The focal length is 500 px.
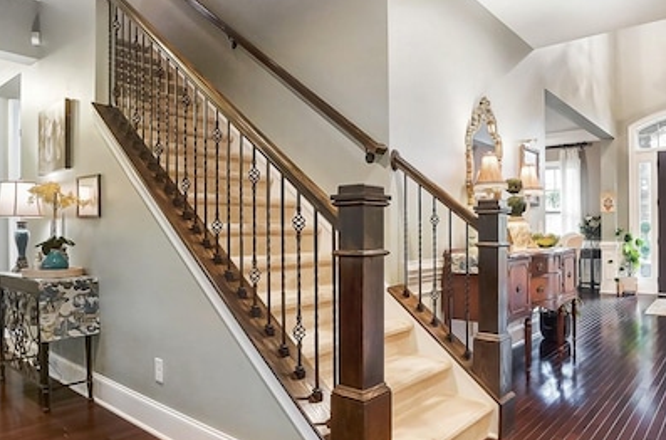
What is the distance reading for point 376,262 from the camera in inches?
73.2

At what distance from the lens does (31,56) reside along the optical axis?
4258 mm

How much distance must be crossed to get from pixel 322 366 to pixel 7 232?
4.47 m

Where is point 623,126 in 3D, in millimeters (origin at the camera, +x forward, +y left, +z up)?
(7902, -4820, 1540)

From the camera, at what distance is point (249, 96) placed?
13.9ft

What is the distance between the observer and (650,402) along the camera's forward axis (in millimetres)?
3010

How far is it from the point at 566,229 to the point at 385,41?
7002mm

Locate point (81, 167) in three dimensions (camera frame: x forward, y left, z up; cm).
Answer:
(370, 172, 36)

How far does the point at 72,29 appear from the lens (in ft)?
12.6

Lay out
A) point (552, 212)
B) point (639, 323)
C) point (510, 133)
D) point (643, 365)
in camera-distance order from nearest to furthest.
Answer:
1. point (643, 365)
2. point (510, 133)
3. point (639, 323)
4. point (552, 212)

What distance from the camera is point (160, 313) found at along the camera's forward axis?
2842 mm

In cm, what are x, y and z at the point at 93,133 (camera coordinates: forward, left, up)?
(352, 156, 57)

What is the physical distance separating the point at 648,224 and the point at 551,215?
5.44ft

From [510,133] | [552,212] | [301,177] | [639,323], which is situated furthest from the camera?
[552,212]

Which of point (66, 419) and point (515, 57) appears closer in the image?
point (66, 419)

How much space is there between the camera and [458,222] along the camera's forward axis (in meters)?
3.86

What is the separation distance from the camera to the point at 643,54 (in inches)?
306

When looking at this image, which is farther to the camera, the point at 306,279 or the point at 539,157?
the point at 539,157

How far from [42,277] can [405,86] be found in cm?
262

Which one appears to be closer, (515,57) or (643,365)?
(643,365)

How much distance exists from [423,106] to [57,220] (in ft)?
9.49

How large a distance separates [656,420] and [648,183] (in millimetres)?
6186

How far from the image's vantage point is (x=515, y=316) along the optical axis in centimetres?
315
